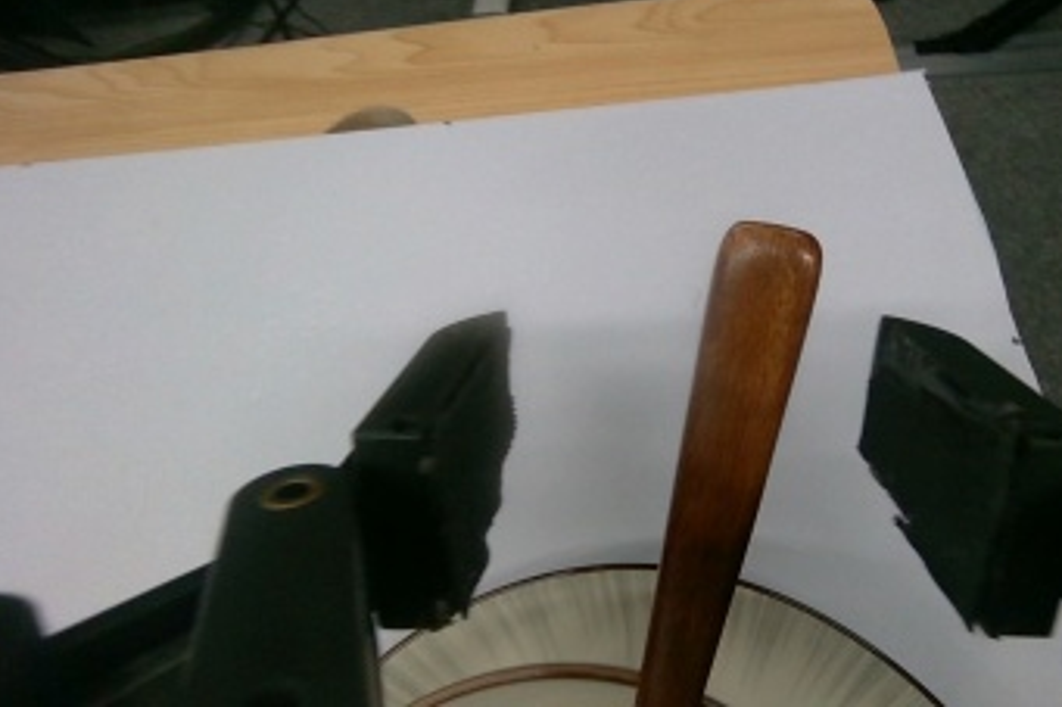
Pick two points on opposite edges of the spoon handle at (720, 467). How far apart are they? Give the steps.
Physical span ≈ 1.2 cm
Edge pixels: (679, 459), (767, 477)
Span in the image = √((767 − 679)² + (477 − 459)²) = 90 px
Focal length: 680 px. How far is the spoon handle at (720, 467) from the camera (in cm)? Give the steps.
Distance from the camera = focal length × physical span / span in the image = 680 × 1.2 / 90 = 9.1 cm
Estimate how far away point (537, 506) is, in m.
0.206
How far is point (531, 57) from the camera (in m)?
0.342
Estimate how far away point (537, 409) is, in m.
0.222
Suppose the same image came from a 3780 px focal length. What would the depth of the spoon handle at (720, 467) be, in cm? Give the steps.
Distance from the camera = focal length × physical span / span in the image = 3780 × 1.2 / 90 = 50.4 cm
